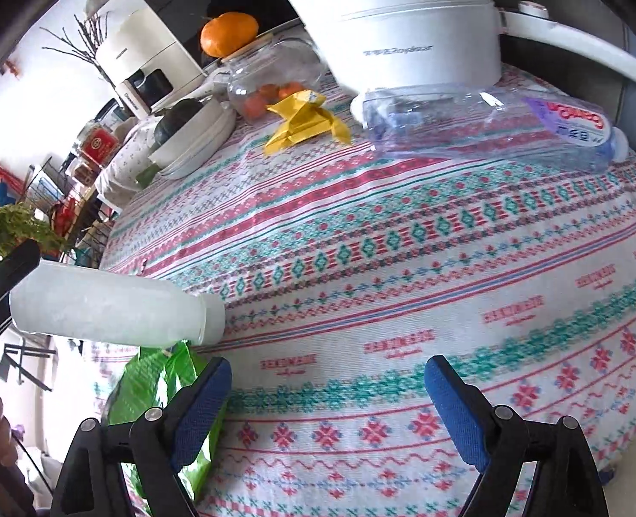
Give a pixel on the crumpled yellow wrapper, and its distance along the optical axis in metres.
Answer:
(304, 118), 0.251 metres

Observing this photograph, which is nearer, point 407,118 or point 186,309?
point 186,309

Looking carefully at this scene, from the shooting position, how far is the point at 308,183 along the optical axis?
0.237 metres

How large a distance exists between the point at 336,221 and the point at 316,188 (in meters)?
0.047

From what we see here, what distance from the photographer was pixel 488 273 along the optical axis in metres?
0.131

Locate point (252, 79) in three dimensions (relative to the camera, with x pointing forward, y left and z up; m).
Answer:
(0.310, 0.096, 0.261)

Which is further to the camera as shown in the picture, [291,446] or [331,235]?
[331,235]

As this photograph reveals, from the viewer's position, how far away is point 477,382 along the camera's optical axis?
0.106m

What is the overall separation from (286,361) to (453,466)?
119 mm

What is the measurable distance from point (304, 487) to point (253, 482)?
37mm

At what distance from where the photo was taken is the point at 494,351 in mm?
110

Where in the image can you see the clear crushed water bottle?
(490, 123)

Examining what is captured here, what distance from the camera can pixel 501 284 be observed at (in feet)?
0.408

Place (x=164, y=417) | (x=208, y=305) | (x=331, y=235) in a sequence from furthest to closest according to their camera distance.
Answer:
(x=331, y=235), (x=208, y=305), (x=164, y=417)

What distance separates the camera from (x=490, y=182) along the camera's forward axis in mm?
158

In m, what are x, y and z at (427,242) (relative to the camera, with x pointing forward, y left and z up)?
(0.159, -0.070, 0.011)

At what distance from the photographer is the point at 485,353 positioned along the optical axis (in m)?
0.111

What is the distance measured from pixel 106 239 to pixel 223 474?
2.222 feet

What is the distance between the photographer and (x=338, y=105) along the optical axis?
0.964 feet
